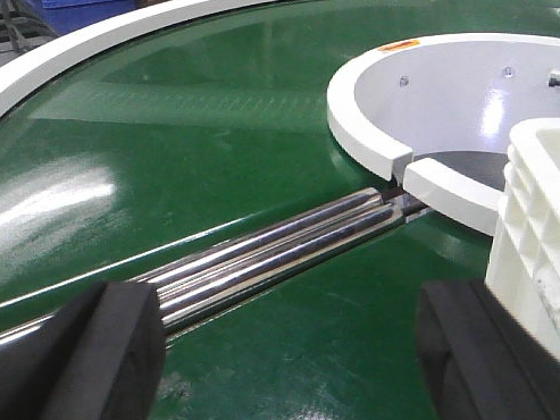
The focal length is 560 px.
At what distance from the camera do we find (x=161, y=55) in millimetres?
1087

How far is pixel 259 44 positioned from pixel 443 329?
3.564 ft

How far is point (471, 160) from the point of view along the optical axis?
1054 mm

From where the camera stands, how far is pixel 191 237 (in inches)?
24.05

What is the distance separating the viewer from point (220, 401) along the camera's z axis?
17.38 inches

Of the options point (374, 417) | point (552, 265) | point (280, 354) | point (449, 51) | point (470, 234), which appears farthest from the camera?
point (449, 51)

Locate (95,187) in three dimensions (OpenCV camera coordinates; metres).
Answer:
(-0.226, -0.028, 0.691)

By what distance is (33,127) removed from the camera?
0.828m

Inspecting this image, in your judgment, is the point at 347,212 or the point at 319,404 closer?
the point at 319,404

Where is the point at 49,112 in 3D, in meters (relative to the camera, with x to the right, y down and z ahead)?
(-0.359, -0.152, 0.871)

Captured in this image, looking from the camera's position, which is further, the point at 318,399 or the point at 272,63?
the point at 272,63

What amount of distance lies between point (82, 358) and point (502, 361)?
0.071 meters

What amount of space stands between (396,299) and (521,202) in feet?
0.795

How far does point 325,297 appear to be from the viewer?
52.9cm

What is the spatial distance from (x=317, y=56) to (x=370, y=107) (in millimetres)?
205

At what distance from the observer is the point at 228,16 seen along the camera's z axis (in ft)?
4.244

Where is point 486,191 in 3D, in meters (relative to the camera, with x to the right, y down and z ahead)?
(0.218, -0.020, 0.589)

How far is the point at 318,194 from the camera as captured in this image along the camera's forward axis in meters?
0.669

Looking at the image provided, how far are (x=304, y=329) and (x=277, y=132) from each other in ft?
1.236

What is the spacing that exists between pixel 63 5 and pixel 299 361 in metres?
2.678

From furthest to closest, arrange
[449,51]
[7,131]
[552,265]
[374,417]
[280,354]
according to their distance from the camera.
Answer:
[449,51] → [7,131] → [280,354] → [374,417] → [552,265]

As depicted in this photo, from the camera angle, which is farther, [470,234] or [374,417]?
[470,234]

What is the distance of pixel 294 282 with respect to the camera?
54.9 cm
